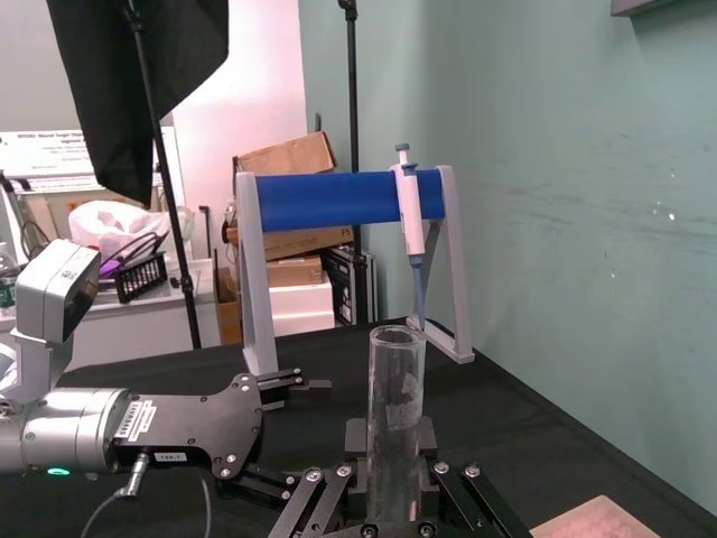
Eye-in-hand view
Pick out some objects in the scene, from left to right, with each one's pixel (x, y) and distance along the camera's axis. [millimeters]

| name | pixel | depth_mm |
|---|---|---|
| white plastic bag | [104, 225] | 1263 |
| black plastic basket | [133, 280] | 1166 |
| black softbox light | [184, 42] | 1054 |
| cardboard box | [227, 300] | 2244 |
| white box | [283, 325] | 1725 |
| white box | [305, 299] | 1727 |
| cardboard box | [306, 270] | 1781 |
| cardboard box | [313, 152] | 1733 |
| blue and gray pipette stand | [425, 203] | 616 |

